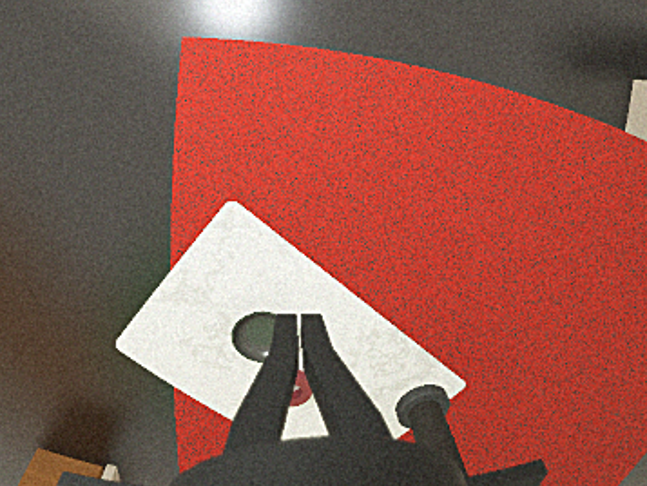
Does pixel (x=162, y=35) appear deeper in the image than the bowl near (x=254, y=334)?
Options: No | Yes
Yes
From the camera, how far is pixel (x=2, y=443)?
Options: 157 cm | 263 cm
157 cm
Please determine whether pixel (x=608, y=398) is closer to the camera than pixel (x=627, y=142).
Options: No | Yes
No
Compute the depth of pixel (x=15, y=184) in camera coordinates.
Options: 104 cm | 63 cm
104 cm
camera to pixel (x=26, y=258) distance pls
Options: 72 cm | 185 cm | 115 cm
115 cm
